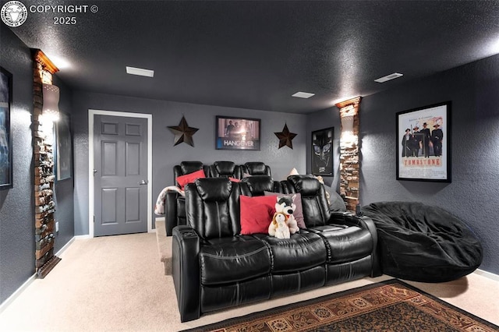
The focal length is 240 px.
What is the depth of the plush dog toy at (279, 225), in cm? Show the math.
Opposite edges: (279, 212), (279, 238)
True size ~ 26.1 cm
Apparent size = 238 - 212 = 26 px
Depth = focal length * true size / apparent size = 240 * 26.1 / 26 = 240.9 cm
